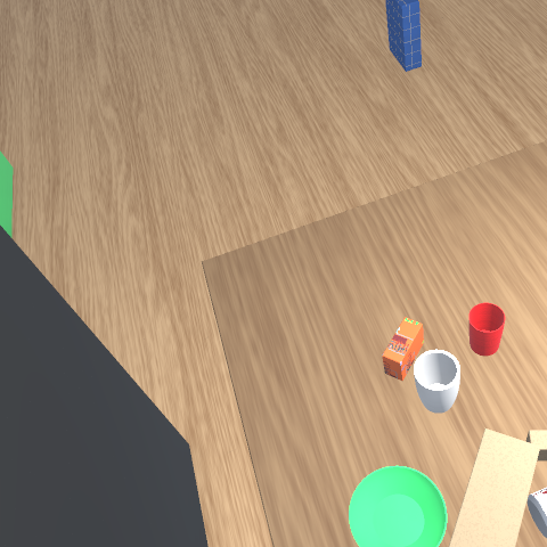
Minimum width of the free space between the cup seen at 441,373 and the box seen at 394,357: 26 millimetres
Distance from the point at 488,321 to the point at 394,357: 151 millimetres
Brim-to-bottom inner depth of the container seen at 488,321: 65 millimetres
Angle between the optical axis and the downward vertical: 40 degrees
